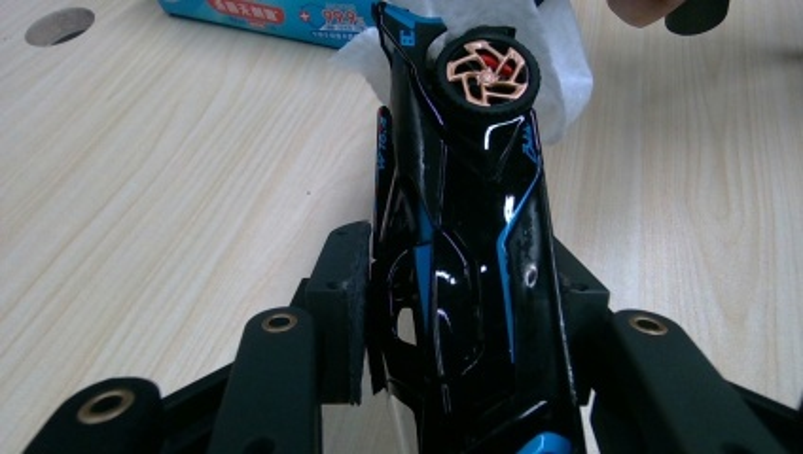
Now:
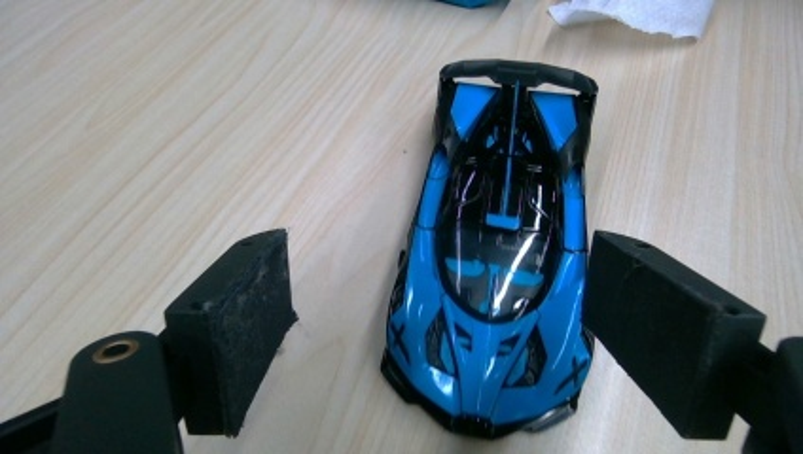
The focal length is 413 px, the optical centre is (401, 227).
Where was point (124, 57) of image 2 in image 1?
[25, 140]
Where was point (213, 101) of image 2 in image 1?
[121, 183]
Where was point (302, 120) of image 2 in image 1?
[214, 196]
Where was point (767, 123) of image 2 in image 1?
[669, 158]
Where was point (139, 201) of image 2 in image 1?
[42, 306]
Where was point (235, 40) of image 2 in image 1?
[144, 112]
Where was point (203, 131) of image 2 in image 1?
[111, 218]
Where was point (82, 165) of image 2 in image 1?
out of view
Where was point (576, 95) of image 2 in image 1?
moved
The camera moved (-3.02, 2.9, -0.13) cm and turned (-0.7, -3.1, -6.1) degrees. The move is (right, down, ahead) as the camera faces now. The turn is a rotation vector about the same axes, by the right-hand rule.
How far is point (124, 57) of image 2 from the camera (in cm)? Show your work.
Same point in image 1: (25, 140)
Lens distortion: small
Without the rotation = (25, 140) rotated by (0.7, 3.1, 6.1) degrees = (74, 102)
Disparity in x = 74 − 124 = -50 px
Pixels from centre = 74 − 401 = -327 px
Depth = (focal length × move right − pixels from centre × move ahead) ÷ disparity = (413 × (-3.02) − (-327) × (-0.13)) ÷ (-50) = (-1247.26 − 42.51) ÷ (-50) = -1289.77 ÷ (-50) = 25.8 cm
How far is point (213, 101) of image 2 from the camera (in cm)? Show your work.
Same point in image 1: (121, 183)
Lens distortion: small
Without the rotation = (121, 183) rotated by (0.7, 3.1, 6.1) degrees = (158, 152)
Disparity in x = 158 − 213 = -55 px
Pixels from centre = 158 − 401 = -243 px
Depth = (focal length × move right − pixels from centre × move ahead) ÷ disparity = (413 × (-3.02) − (-243) × (-0.13)) ÷ (-55) = (-1247.26 − 31.59) ÷ (-55) = -1278.85 ÷ (-55) = 23.3 cm
